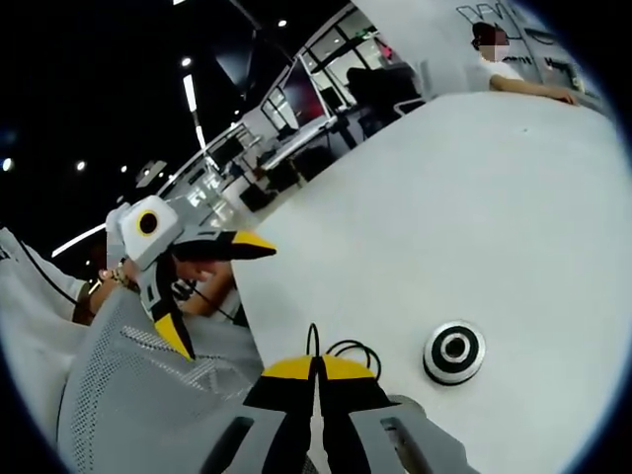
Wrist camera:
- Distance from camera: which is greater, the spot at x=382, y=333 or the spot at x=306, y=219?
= spot at x=306, y=219
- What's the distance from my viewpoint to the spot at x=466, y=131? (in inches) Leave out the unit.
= 12.3
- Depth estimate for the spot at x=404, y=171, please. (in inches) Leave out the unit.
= 12.7
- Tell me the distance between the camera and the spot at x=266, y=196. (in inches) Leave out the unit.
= 134.3
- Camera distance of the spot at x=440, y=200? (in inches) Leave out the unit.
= 8.8
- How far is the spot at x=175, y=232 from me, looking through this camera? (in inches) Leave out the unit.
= 8.0
